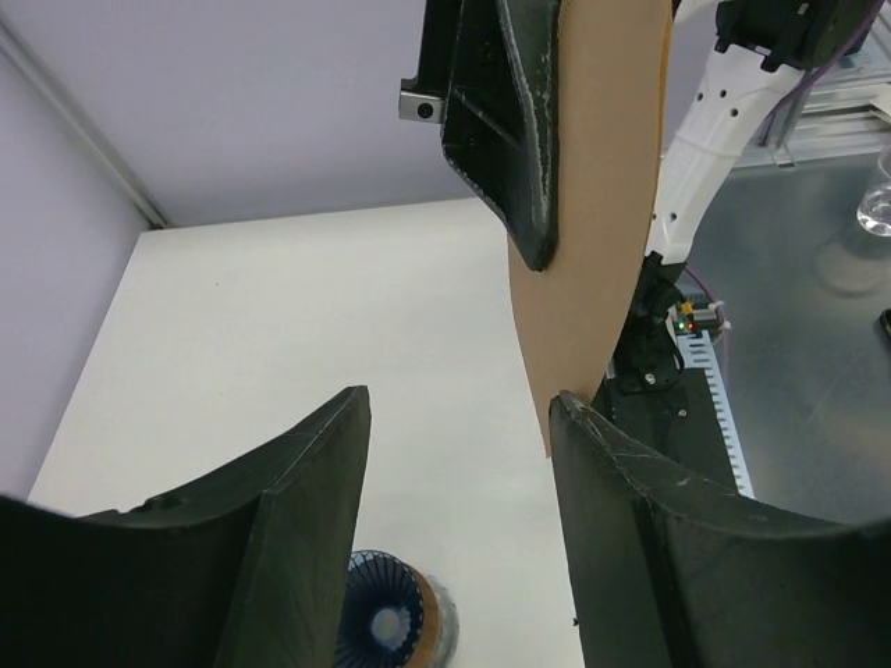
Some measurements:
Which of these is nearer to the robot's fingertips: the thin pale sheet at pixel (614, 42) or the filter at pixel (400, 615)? thin pale sheet
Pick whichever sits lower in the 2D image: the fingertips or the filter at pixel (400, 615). the filter at pixel (400, 615)
